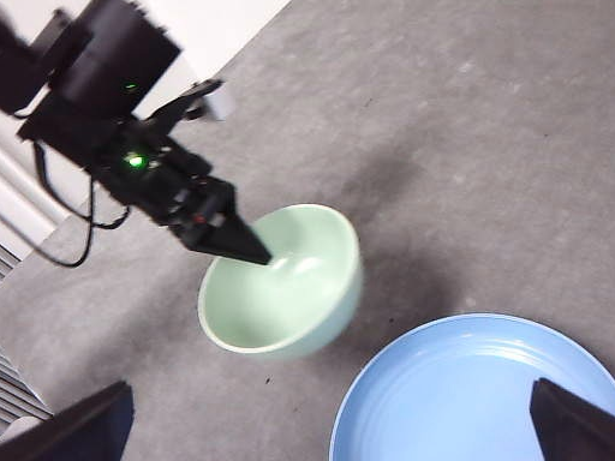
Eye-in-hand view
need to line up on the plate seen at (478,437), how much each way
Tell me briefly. Approximately 101 mm right and 174 mm down.
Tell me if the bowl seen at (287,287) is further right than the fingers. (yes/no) No.
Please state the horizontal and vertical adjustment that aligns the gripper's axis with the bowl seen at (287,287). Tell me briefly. You'd move 37 mm left and 108 mm down.
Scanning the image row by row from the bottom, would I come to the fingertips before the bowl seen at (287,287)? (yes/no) Yes.
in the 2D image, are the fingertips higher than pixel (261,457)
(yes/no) Yes.
